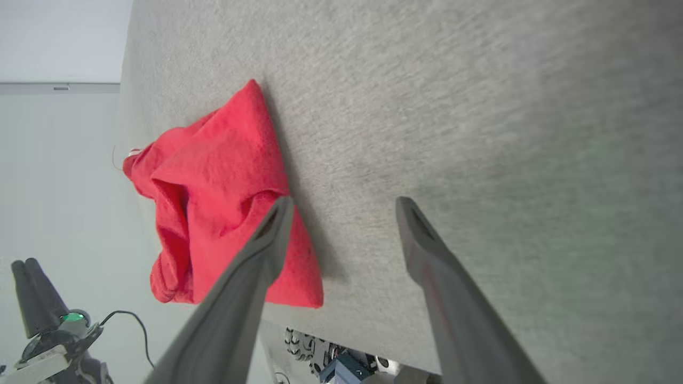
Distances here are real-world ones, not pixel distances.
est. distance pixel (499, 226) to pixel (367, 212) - 2.4 inches
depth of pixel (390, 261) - 5.4 inches
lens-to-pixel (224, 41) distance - 7.4 inches
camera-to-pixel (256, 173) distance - 6.2 inches
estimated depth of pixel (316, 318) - 7.9 inches
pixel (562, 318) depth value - 3.7 inches
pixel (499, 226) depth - 3.9 inches
